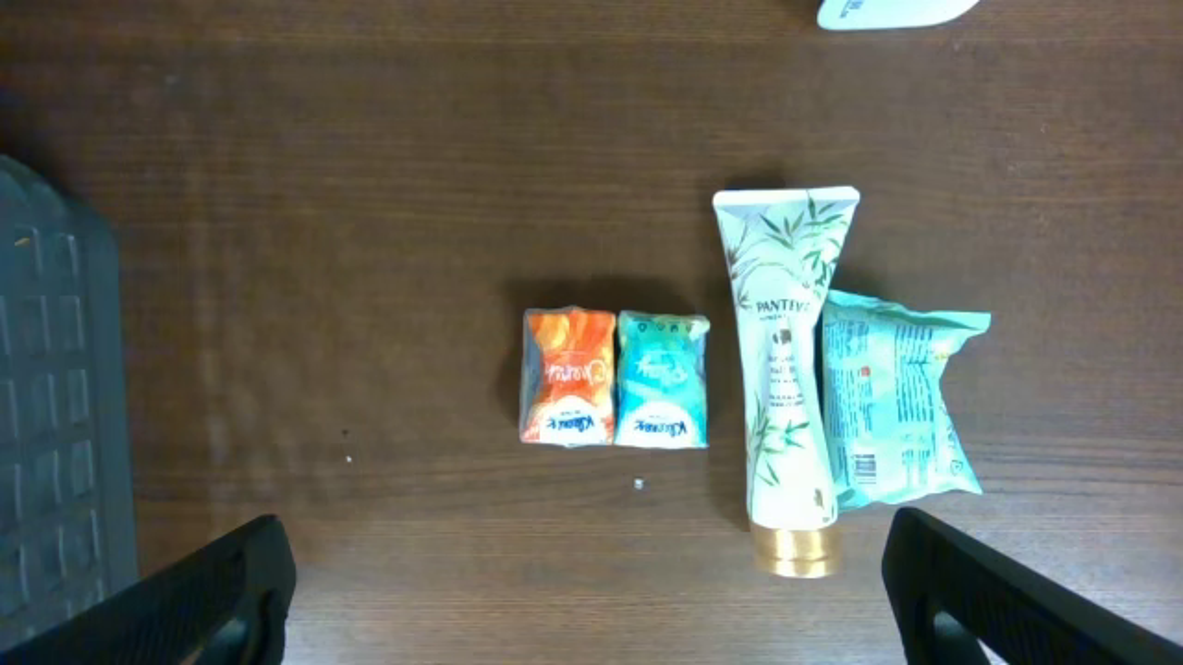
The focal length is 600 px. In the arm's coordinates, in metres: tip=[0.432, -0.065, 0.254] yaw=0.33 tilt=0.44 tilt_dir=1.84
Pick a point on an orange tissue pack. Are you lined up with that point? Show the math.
Orange tissue pack: pixel (568, 368)
Going straight down, the gripper lands at: (580, 388)
Gap right in the image ≈ -0.007 m
Gap up in the image ≈ 0.011 m
Image right, in the arm's axes = (cos(yaw), sin(yaw)) = (cos(0.33), sin(0.33)) = (0.946, 0.324)
Image up, in the arm's axes = (-sin(yaw), cos(yaw)) = (-0.324, 0.946)
Move = gap right × image right + gap up × image up = -0.007 × (0.946, 0.324) + 0.011 × (-0.324, 0.946) = (-0.010, 0.008) m
Goal = tip + move = (0.432, -0.065) + (-0.010, 0.008) = (0.422, -0.057) m
Length of the move = √((-0.010)² + 0.008²) = 0.013 m
Lined up (within 0.02 m)? 0.013 < 0.02, so yes
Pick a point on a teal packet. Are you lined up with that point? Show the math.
Teal packet: pixel (662, 340)
Going straight down, the gripper lands at: (580, 388)
Gap right in the image ≈ 0.044 m
Gap up in the image ≈ 0.026 m
Image right, in the arm's axes = (cos(yaw), sin(yaw)) = (cos(0.33), sin(0.33)) = (0.946, 0.324)
Image up, in the arm's axes = (-sin(yaw), cos(yaw)) = (-0.324, 0.946)
Move = gap right × image right + gap up × image up = 0.044 × (0.946, 0.324) + 0.026 × (-0.324, 0.946) = (0.033, 0.039) m
Goal = tip + move = (0.432, -0.065) + (0.033, 0.039) = (0.465, -0.026) m
Length of the move = √(0.033² + 0.039²) = 0.051 m
Lined up (within 0.02 m)? 0.051 ≥ 0.02, so no
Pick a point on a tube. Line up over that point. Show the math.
Tube: pixel (782, 224)
Going straight down, the gripper lands at: (580, 388)
Gap right in the image ≈ 0.108 m
Gap up in the image ≈ 0.089 m
Image right, in the arm's axes = (cos(yaw), sin(yaw)) = (cos(0.33), sin(0.33)) = (0.946, 0.324)
Image up, in the arm's axes = (-sin(yaw), cos(yaw)) = (-0.324, 0.946)
Move = gap right × image right + gap up × image up = 0.108 × (0.946, 0.324) + 0.089 × (-0.324, 0.946) = (0.073, 0.119) m
Goal = tip + move = (0.432, -0.065) + (0.073, 0.119) = (0.505, 0.054) m
Length of the move = √(0.073² + 0.119²) = 0.140 m
Lined up already (within 0.02 m)? 0.140 ≥ 0.02, so no
